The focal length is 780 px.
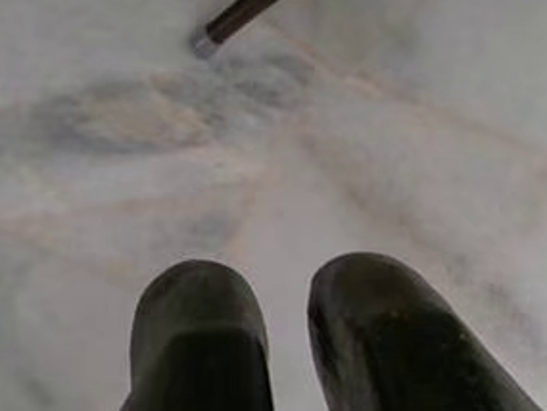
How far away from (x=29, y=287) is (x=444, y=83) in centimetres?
41.2

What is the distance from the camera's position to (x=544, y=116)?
707 millimetres

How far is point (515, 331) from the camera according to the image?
0.664 meters

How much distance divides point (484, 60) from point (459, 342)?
2.232ft

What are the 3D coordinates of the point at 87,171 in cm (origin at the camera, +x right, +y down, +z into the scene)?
(-17.2, -3.0, 70.0)

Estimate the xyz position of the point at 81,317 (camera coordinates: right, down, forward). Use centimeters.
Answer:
(-17.1, 10.0, 66.5)

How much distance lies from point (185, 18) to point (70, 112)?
0.140 metres

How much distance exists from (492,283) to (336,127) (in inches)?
7.48

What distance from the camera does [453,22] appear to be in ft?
2.389

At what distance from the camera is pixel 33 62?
2.421 feet

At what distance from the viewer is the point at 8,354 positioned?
658 mm

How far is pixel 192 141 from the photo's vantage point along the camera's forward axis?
27.73 inches

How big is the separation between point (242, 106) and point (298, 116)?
51 millimetres

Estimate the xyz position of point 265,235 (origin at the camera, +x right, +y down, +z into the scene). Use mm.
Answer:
(-8, 28, 682)

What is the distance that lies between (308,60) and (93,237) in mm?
253

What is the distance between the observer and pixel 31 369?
0.654 meters

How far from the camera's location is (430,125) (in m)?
0.705

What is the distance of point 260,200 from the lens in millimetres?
689
